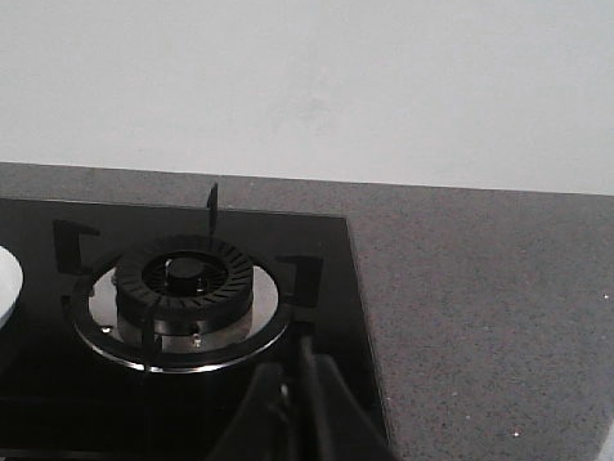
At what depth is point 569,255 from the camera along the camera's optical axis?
0.662 meters

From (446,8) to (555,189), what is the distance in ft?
0.894

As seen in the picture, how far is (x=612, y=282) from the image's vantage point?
2.053 feet

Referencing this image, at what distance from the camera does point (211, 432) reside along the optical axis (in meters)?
0.407

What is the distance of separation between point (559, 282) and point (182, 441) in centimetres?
39.5

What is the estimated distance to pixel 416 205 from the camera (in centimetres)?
72.9

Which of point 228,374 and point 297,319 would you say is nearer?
point 228,374

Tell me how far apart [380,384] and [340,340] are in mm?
49

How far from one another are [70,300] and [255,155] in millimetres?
313

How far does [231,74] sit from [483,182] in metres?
0.333

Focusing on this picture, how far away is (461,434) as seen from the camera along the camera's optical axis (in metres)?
0.433

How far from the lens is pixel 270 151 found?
0.753 m

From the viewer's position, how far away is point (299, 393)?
0.325 feet

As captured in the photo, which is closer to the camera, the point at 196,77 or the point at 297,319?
the point at 297,319

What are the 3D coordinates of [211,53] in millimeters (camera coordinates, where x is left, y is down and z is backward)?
(104, -192, -688)

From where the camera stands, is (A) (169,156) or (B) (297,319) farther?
(A) (169,156)

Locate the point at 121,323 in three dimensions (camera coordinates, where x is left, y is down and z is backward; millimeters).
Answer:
(141, 71, -479)

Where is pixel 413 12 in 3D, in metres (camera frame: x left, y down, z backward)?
(-0.112, -0.229, -0.677)

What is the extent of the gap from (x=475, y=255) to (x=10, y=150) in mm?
537

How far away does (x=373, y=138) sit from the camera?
750 mm

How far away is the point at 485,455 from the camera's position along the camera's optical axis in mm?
421

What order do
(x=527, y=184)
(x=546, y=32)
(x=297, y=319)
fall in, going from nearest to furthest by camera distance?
1. (x=297, y=319)
2. (x=546, y=32)
3. (x=527, y=184)

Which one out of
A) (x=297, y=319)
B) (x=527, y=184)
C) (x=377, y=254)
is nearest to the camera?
(x=297, y=319)
